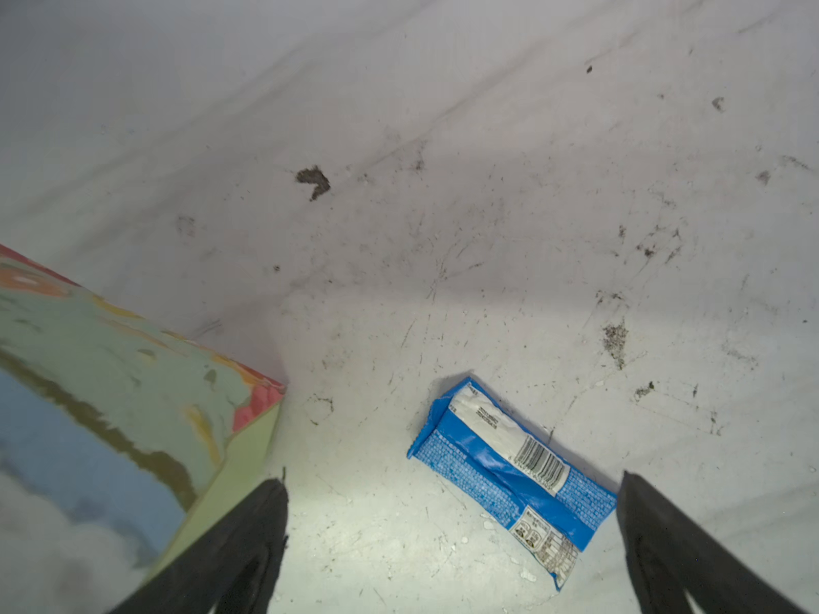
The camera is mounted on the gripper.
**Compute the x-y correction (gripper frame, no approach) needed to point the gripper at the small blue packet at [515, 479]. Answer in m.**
Right by 0.044 meters, down by 0.103 meters

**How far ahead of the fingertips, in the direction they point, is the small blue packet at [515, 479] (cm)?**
8.1 centimeters

